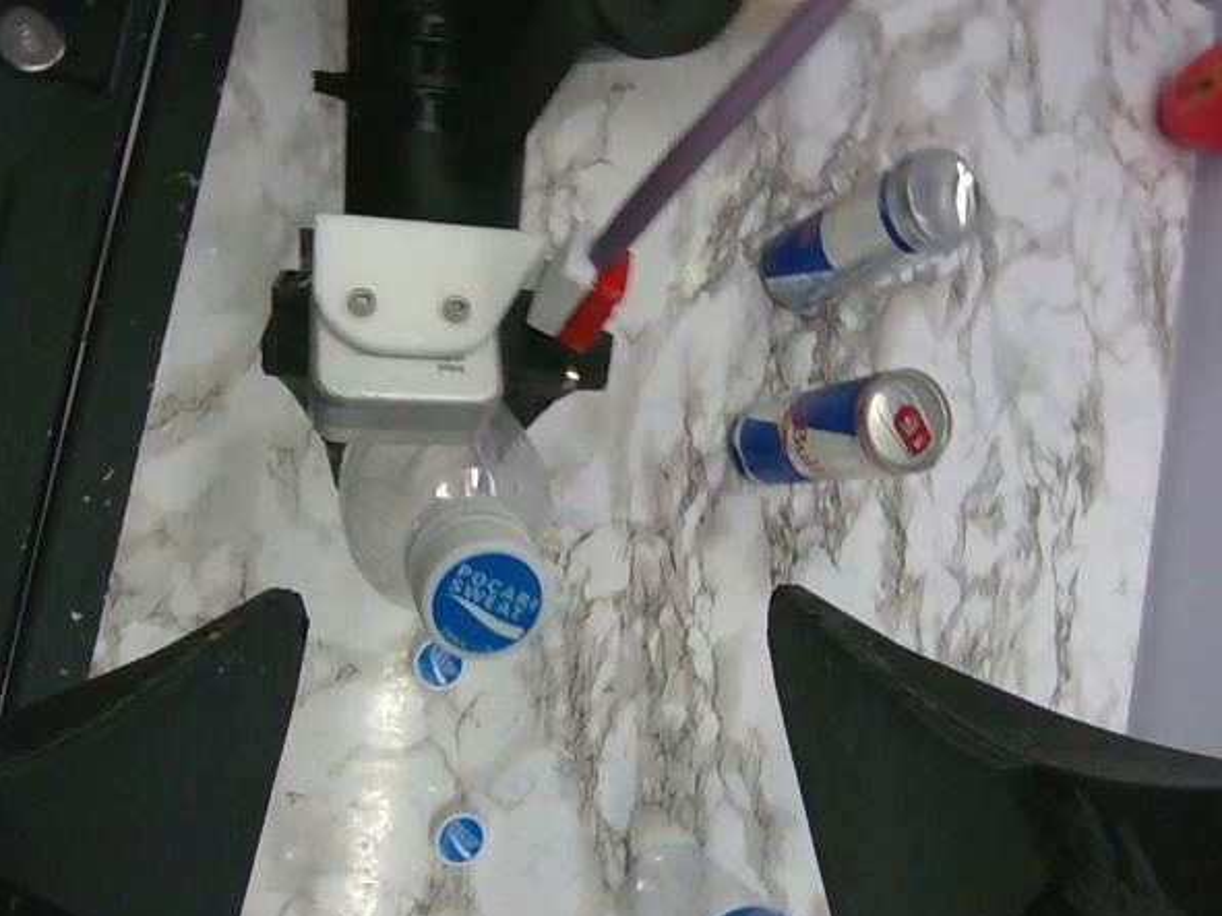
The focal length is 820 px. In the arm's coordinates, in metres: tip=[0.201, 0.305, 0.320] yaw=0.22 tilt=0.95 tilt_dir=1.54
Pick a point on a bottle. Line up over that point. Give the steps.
Bottle: at (443, 517)
Going straight down, the gripper lands at: (492, 595)
Error right in the picture: about -0.007 m
Error up in the picture: about 0.017 m
Picture right, in the arm's axes = (cos(yaw), sin(yaw)) = (cos(0.22), sin(0.22)) = (0.976, 0.218)
Picture up, in the arm's axes = (-sin(yaw), cos(yaw)) = (-0.218, 0.976)
Move = error right * picture right + error up * picture up = -0.007 * (0.976, 0.218) + 0.017 * (-0.218, 0.976) = (-0.011, 0.015) m
Target = tip + move = (0.201, 0.305) + (-0.011, 0.015) = (0.190, 0.320) m
Distance to move = sqrt((-0.011)^2 + 0.015^2) = 0.019 m
Already lined up (within 0.02 m)? 0.019 < 0.02, so yes
